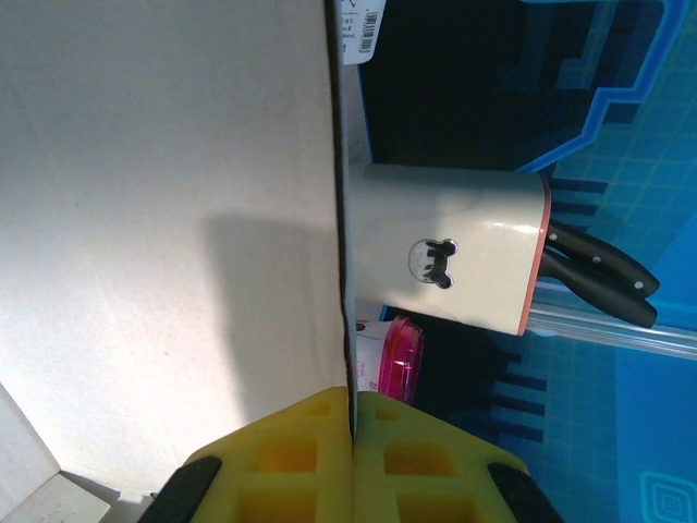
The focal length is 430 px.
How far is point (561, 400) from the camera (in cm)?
70.6
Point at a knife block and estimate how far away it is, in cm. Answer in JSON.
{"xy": [449, 240], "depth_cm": 35.0}
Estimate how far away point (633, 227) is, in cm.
57.1
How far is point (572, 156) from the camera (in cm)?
51.2
